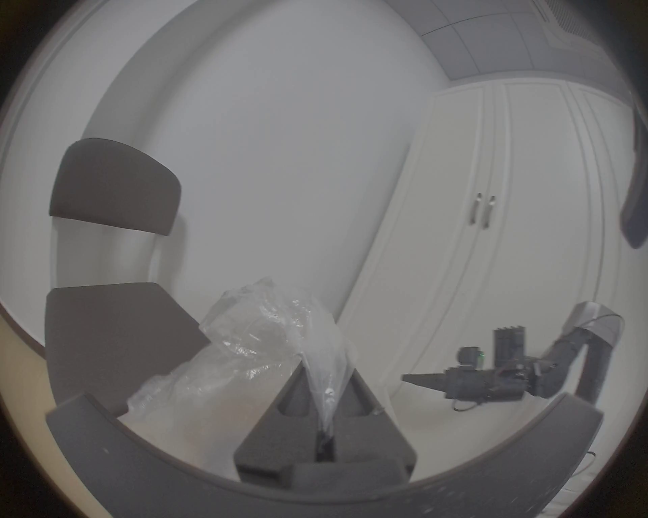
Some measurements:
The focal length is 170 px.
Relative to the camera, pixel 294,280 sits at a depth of 34.0 in.
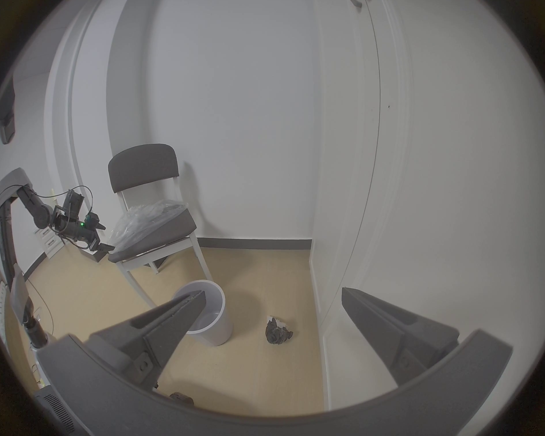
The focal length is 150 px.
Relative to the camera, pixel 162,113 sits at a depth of 25.5 in.
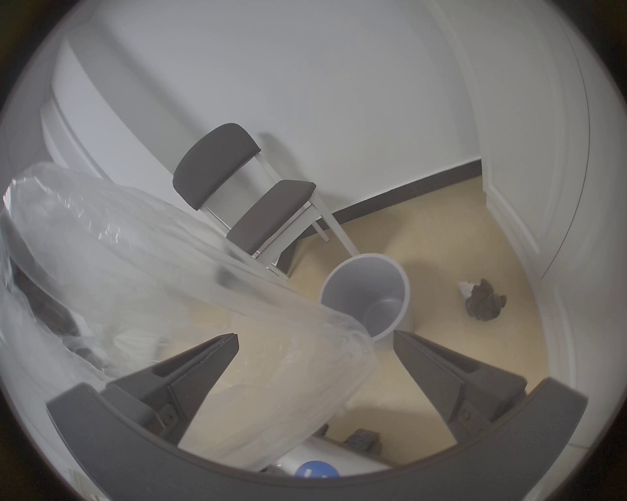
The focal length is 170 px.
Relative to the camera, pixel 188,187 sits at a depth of 22.5 in.
